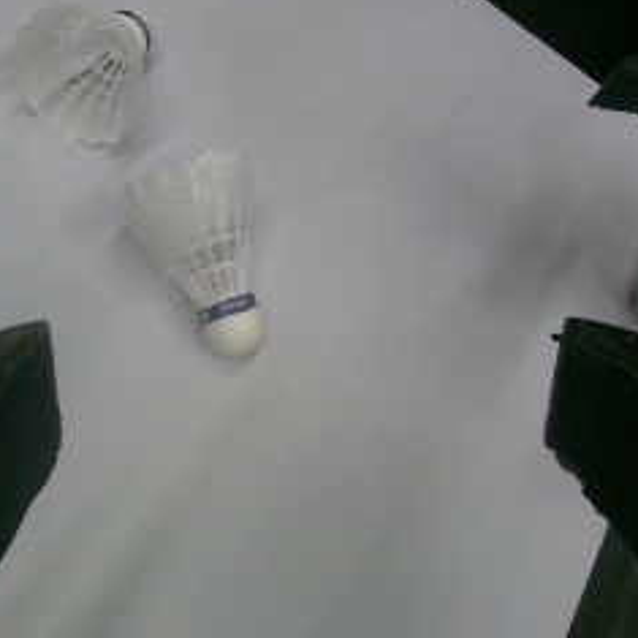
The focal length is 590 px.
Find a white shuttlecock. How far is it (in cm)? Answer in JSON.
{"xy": [82, 47], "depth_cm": 29.0}
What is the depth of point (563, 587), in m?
0.258
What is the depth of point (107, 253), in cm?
26.6
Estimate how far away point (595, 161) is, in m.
0.390
